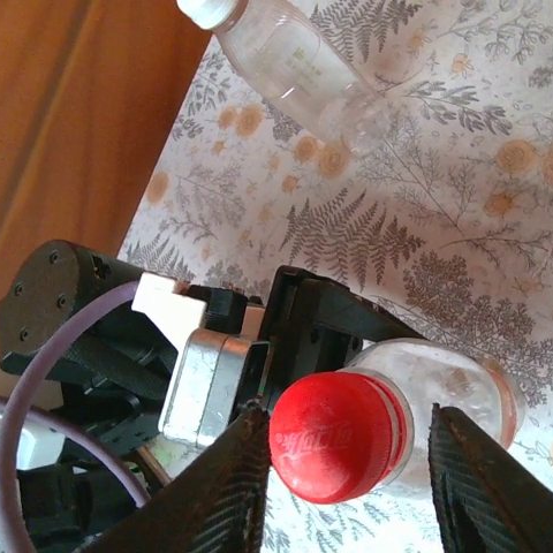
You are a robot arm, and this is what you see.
Is the slim bottle at pixel (273, 46) to the right of the tool center point of the end effector?
Answer:
Nope.
Down or up in the picture: which way must the slim bottle at pixel (273, 46) go to end up at the red cap at pixel (336, 425)?
Answer:
down
Is the red cap at pixel (336, 425) a place that the slim bottle at pixel (273, 46) reaches by moving closer to the camera or farther from the camera?
Answer:
closer
